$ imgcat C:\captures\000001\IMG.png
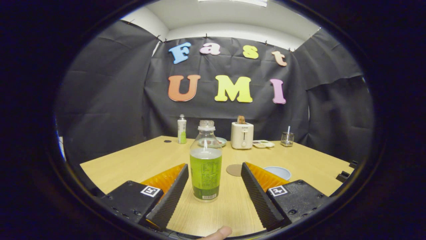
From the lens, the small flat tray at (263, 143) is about 0.66 m away.
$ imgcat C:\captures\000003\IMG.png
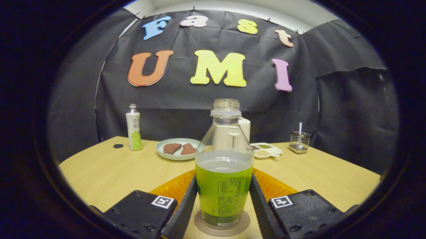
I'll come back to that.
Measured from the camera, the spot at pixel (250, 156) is 0.10 m away.
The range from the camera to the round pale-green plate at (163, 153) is 0.37 m.
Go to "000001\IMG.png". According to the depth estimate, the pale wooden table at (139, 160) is 0.33 m from the camera.
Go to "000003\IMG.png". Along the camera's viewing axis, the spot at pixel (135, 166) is 0.29 m out.
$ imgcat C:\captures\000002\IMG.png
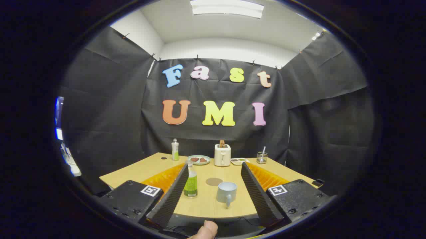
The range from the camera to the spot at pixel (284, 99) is 1.15 m.
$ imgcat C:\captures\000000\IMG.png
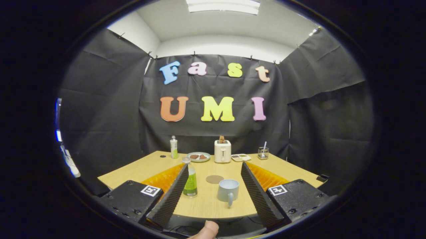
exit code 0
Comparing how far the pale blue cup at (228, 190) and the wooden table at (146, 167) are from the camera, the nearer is the pale blue cup.
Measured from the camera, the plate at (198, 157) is 0.83 m away.
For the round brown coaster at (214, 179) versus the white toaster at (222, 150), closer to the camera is the round brown coaster.
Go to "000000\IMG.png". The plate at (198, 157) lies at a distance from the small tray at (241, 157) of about 0.35 m.
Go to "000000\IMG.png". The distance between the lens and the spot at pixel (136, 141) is 0.88 m.
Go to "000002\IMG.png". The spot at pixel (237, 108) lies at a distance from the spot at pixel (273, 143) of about 0.62 m.
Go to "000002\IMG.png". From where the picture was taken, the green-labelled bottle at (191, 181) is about 0.32 m away.
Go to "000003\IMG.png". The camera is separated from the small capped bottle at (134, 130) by 0.40 m.
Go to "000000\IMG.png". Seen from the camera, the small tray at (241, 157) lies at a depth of 0.82 m.
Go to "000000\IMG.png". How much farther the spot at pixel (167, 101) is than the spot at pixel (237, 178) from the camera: 0.58 m.
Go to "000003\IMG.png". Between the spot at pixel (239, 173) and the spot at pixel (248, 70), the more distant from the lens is the spot at pixel (248, 70).
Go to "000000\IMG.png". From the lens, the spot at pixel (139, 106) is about 0.95 m away.
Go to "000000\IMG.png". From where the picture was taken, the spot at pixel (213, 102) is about 1.09 m away.
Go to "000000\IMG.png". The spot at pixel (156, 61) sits 1.06 m from the camera.
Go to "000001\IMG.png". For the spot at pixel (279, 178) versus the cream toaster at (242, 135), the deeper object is the cream toaster at (242, 135).
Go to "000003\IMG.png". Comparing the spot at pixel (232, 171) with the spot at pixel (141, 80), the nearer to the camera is the spot at pixel (232, 171).
